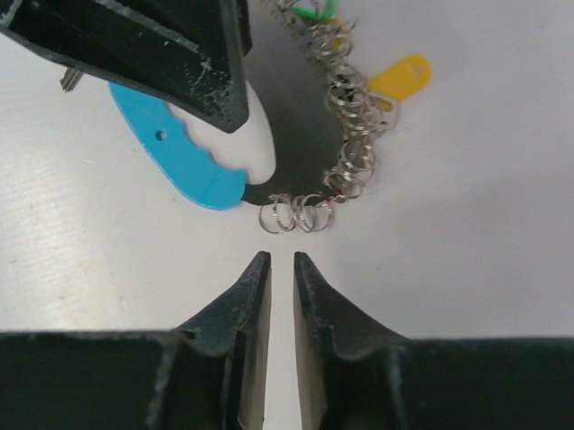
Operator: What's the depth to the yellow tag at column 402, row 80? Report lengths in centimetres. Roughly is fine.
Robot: around 25 centimetres
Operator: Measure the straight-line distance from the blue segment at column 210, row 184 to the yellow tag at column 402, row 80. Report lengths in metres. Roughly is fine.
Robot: around 0.14 metres
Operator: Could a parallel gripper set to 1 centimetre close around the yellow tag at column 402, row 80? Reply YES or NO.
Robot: NO
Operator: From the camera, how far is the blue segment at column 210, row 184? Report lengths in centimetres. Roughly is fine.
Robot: around 23 centimetres
